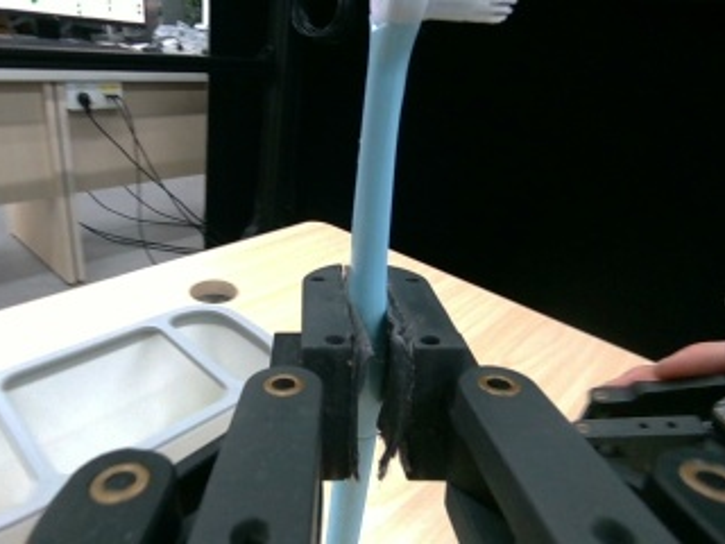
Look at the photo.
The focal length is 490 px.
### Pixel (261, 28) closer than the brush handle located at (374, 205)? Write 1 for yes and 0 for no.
0

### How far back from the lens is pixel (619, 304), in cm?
It's roughly 97.1cm from the lens.

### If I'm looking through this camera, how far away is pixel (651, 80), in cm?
That's 85.4cm.

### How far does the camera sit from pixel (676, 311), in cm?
The camera is 91.8cm from pixel (676, 311).

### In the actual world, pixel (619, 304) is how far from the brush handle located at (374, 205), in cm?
It comes to 101.2cm.

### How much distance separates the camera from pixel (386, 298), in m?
Around 0.093m.

